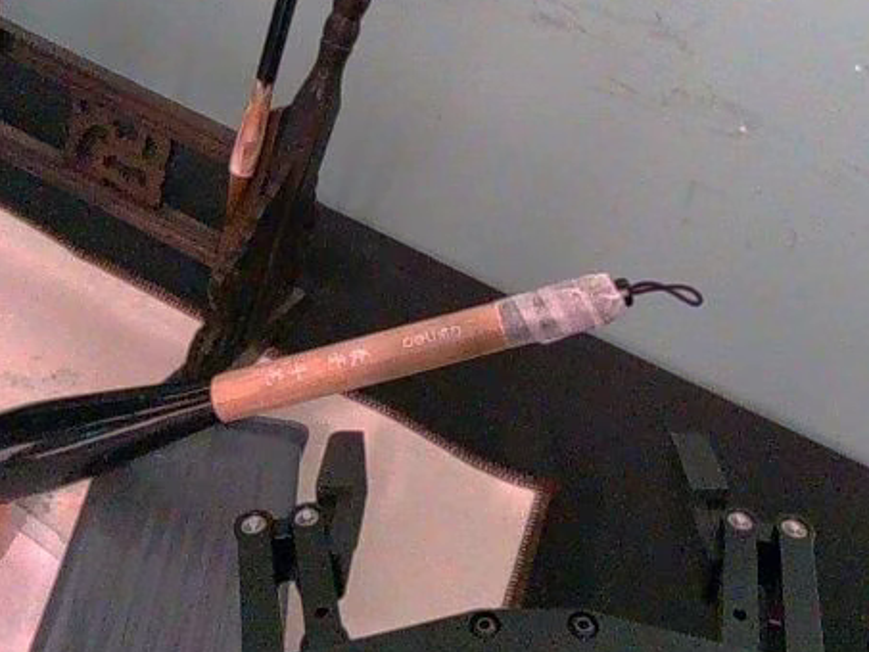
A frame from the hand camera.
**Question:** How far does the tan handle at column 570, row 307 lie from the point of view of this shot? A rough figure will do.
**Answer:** Estimated at 0.20 m.

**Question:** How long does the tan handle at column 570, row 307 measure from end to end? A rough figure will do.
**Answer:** It comes to about 0.12 m.

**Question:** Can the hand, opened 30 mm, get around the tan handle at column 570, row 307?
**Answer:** yes

